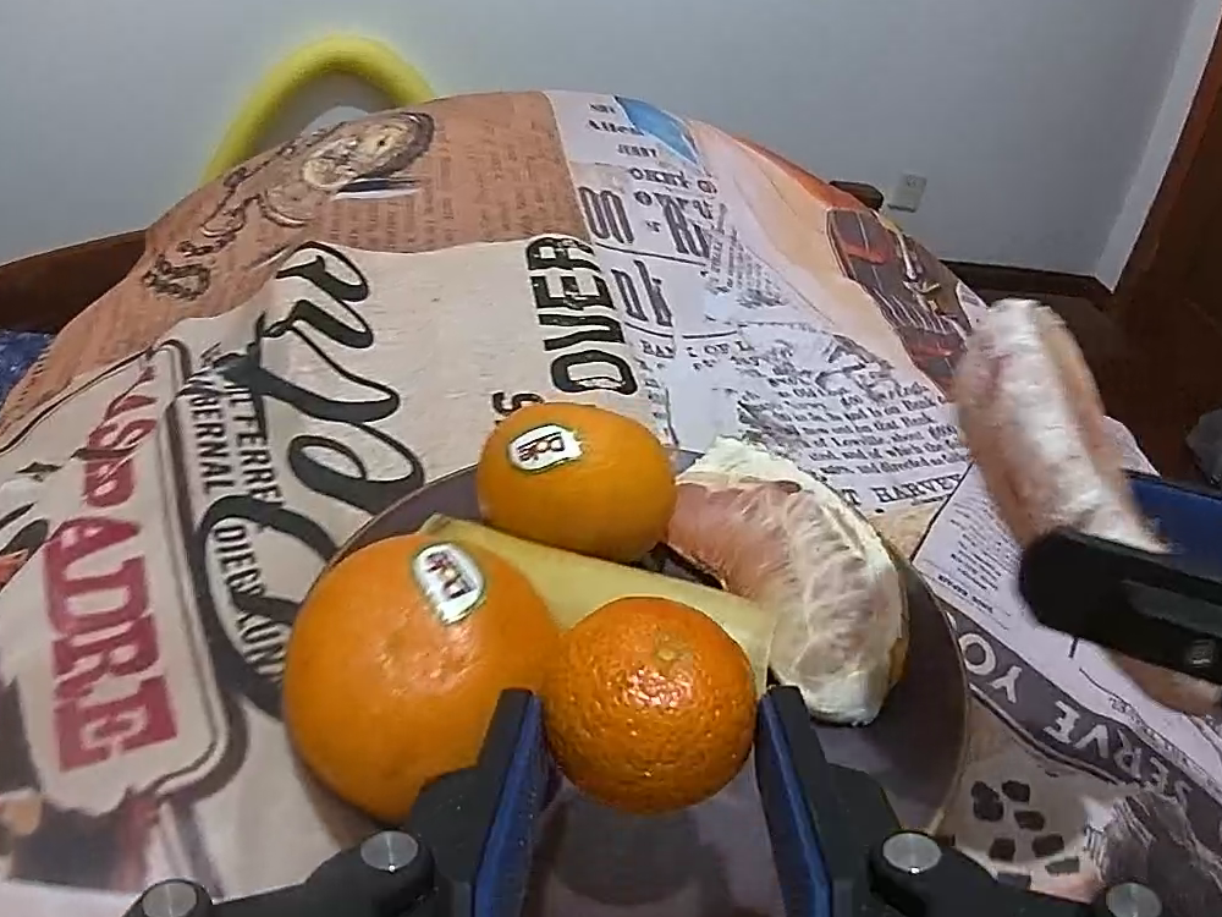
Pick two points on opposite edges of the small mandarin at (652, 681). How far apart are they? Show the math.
Real span ≈ 3.6 cm
Opposite edges: (637, 815), (663, 597)
Span in the image = √((663 - 637)² + (815 - 597)²) = 220 px
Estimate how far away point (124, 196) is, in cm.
101.4
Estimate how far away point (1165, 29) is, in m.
1.361
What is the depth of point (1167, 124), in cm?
155.1
